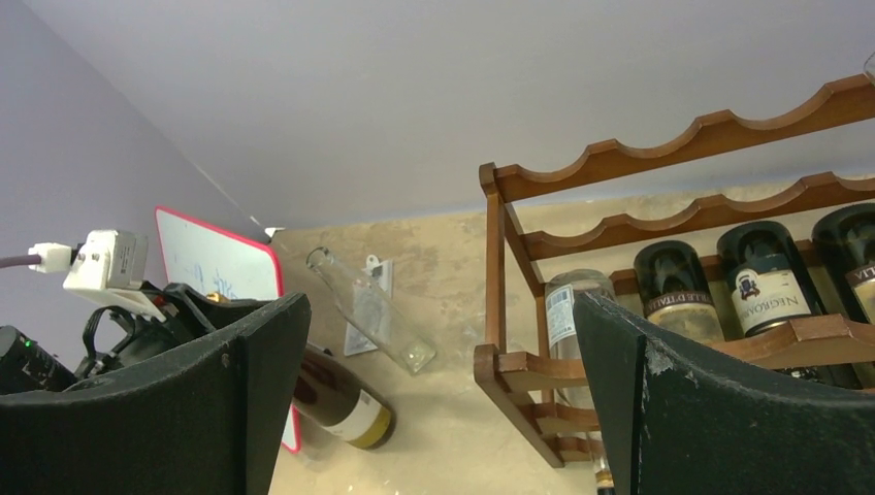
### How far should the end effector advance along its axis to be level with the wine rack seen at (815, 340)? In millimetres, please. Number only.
41

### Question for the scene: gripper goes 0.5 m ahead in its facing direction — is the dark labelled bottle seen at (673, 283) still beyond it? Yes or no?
No.

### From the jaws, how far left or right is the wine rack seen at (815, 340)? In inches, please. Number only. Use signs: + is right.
8.6

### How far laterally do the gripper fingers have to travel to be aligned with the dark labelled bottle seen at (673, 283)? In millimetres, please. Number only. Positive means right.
258

